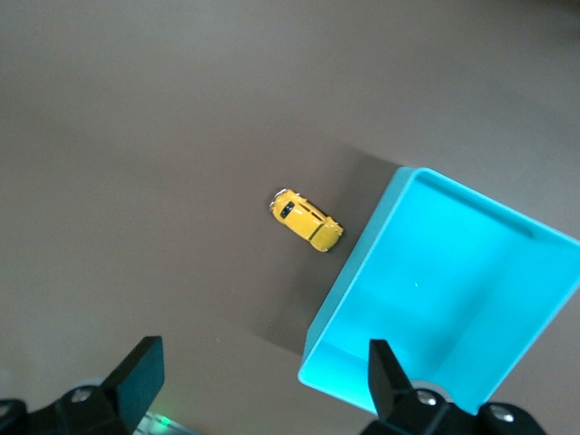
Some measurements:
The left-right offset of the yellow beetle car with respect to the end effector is 1.3 cm to the right.
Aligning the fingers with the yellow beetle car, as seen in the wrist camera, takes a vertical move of 3.7 cm up.
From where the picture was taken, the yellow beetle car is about 46.8 cm away.
